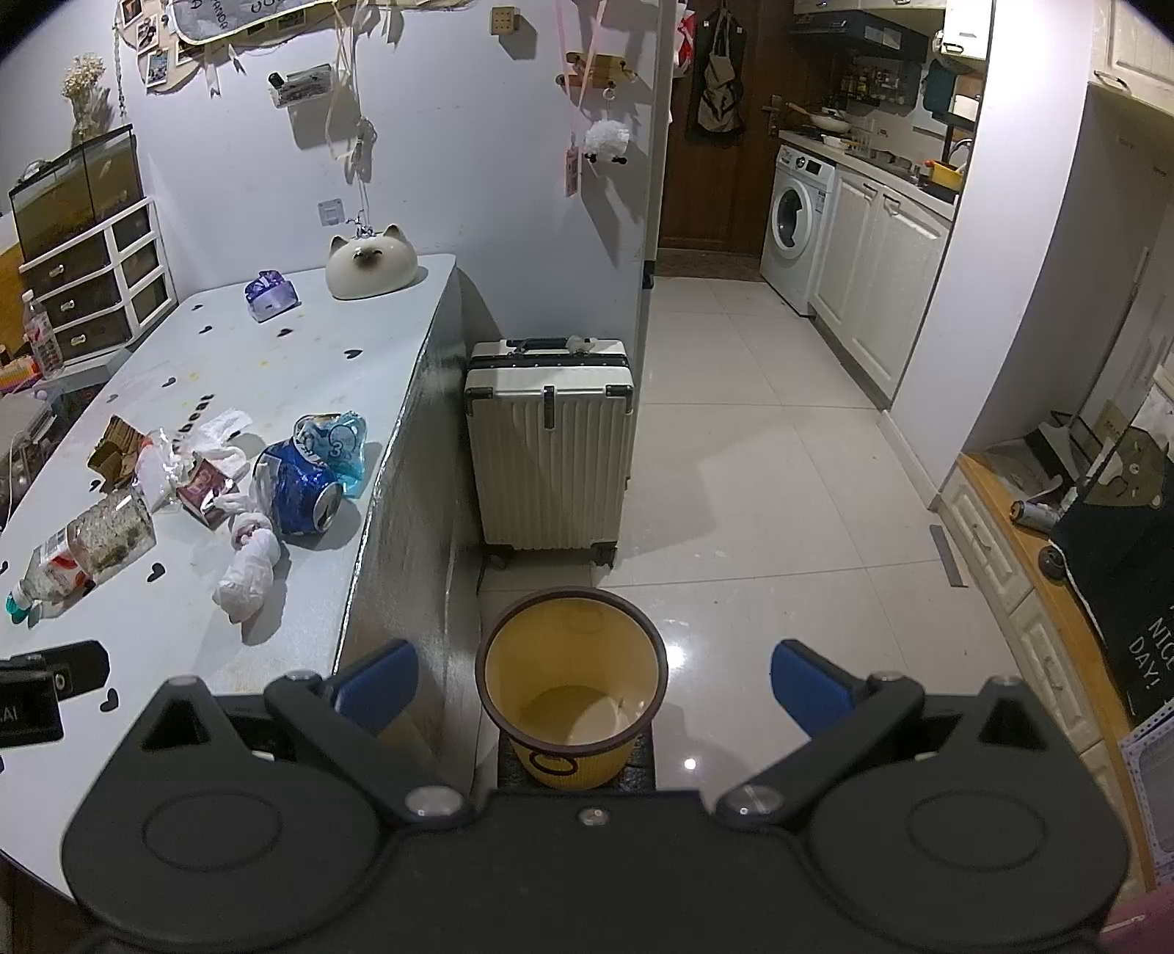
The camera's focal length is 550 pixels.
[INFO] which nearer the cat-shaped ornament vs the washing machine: the cat-shaped ornament
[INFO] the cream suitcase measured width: 34.2 cm
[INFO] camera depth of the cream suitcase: 108.9 cm
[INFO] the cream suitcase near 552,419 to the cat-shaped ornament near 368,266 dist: 47.2 cm
